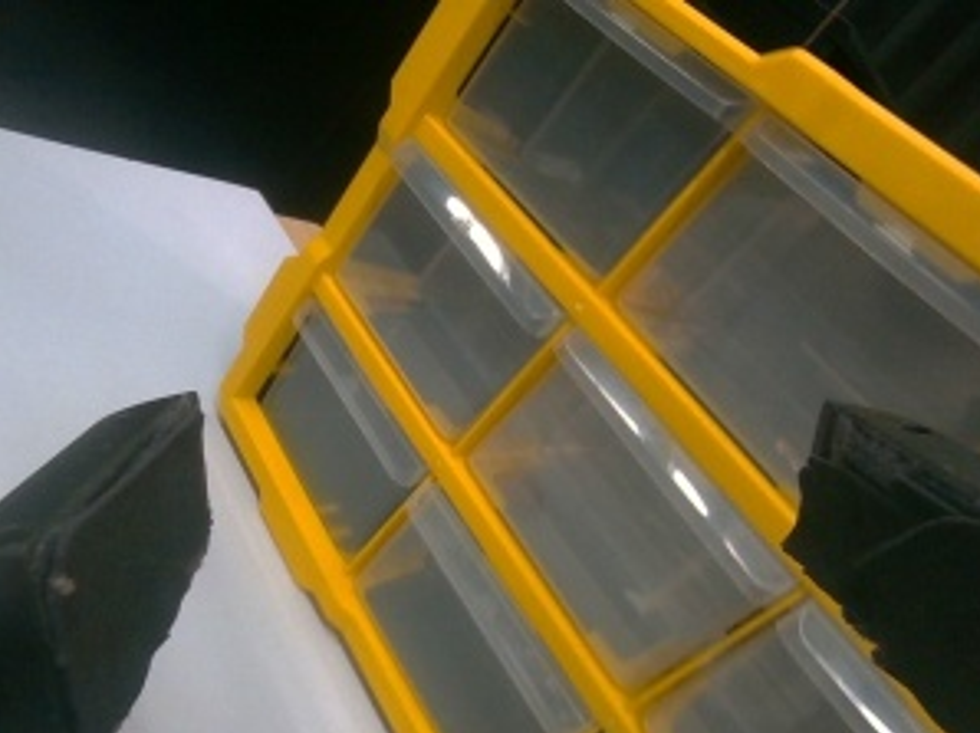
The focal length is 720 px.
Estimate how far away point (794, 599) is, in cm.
22.3
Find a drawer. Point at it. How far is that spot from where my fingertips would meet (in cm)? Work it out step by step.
Where the fingertips would meet: pixel (486, 435), depth: about 11.2 cm
Drawer: pixel (659, 567), depth: about 25.8 cm
Forward = object depth - fingertip depth = 25.8 - 11.2 = 14.6 cm
Right of the fingertips: about 7.4 cm
Down from the fingertips: about 5.6 cm
Distance = sqrt(forward^2 + right^2 + down^2) = sqrt(14.6^2 + 7.4^2 + 5.6^2) = 17.3 cm
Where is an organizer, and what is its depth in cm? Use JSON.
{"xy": [649, 248], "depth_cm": 25.6}
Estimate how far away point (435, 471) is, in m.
0.317
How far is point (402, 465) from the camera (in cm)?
32.5
